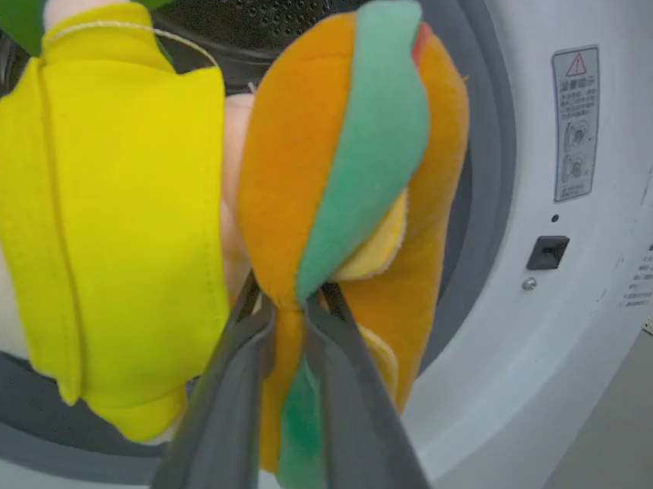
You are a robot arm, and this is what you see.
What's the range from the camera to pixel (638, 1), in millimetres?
172 millimetres
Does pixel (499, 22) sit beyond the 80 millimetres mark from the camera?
yes
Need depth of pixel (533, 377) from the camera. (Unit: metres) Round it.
0.27 metres
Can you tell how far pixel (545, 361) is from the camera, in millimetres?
267 millimetres
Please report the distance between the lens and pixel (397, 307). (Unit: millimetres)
109 millimetres
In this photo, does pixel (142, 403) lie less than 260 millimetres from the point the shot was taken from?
yes
